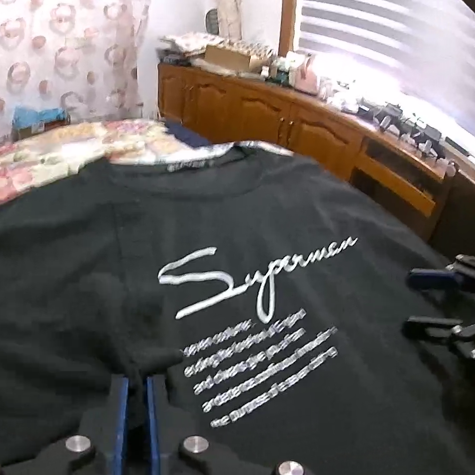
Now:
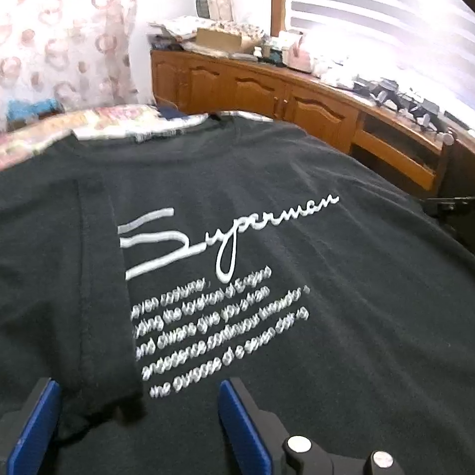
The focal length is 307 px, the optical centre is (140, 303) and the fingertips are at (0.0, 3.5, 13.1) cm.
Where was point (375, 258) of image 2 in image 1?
[390, 300]
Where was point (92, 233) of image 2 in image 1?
[133, 264]
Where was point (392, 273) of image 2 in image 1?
[404, 314]
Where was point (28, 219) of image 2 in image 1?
[66, 243]
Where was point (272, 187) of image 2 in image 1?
[300, 227]
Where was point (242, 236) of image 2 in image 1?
[277, 278]
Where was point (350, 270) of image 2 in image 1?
[370, 311]
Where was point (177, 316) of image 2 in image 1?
[229, 354]
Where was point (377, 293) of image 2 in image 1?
[393, 333]
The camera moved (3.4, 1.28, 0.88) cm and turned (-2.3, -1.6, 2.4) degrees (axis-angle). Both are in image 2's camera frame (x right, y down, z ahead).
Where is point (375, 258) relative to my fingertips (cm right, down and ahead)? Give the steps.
In image 1: (390, 300)
Lens distortion: too large to triangulate
Depth by eye ≈ 16.3 cm
Right of the camera ≈ 16.1 cm
Down from the camera ≈ -3.1 cm
From the fingertips = (right, down, depth) - fingertips = (16.1, -3.1, 16.3) - (0.0, 3.5, 13.1) = (16.1, -6.6, 3.2) cm
Would closing now pinch that exact spot? no
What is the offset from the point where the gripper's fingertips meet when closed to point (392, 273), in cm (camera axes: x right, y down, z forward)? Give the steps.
In image 1: (404, 314)
Lens distortion: too large to triangulate
Depth by eye ≈ 15.3 cm
Right of the camera ≈ 16.9 cm
Down from the camera ≈ -2.0 cm
From the fingertips = (right, down, depth) - fingertips = (16.9, -2.0, 15.3) - (0.0, 3.5, 13.1) = (16.9, -5.5, 2.2) cm
Would closing now pinch that exact spot? no
